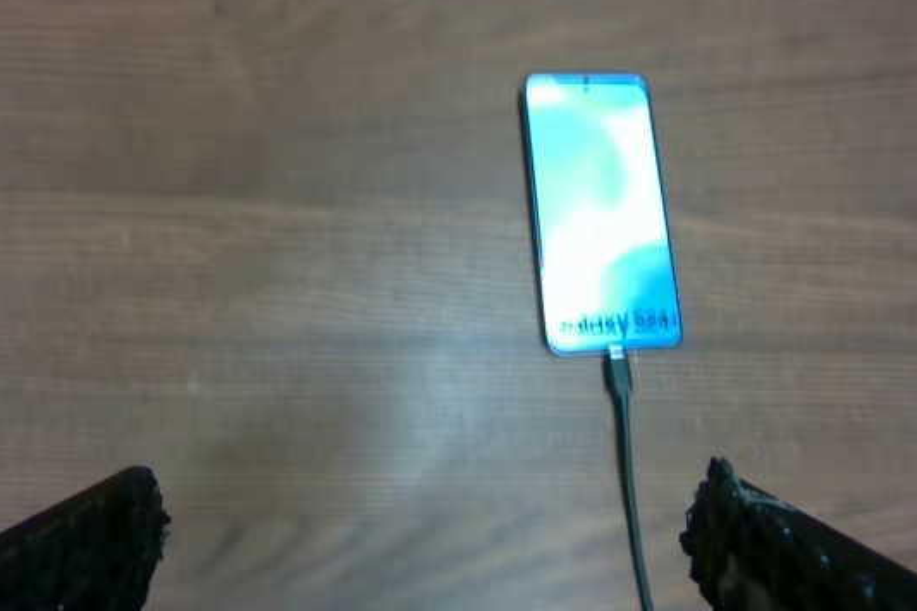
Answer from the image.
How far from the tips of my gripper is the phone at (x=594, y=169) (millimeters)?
~258mm

